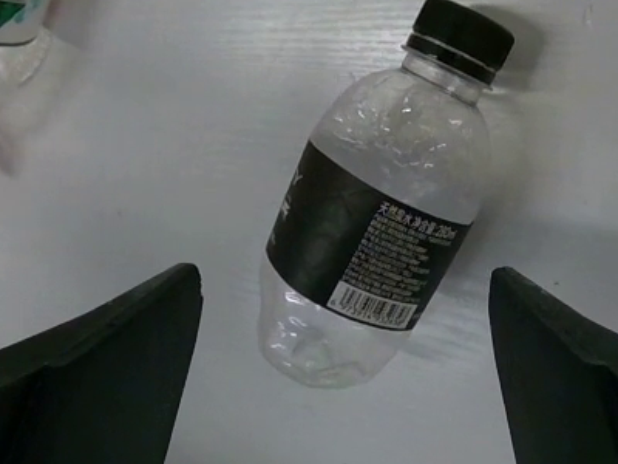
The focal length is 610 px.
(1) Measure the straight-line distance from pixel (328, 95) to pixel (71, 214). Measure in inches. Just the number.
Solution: 7.1
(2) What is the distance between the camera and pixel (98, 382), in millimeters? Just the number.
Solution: 99
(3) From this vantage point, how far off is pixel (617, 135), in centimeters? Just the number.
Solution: 19.3
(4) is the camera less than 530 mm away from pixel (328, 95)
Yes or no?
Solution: yes
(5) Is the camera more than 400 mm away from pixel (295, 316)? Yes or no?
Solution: no
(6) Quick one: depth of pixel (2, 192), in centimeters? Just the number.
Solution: 38.2
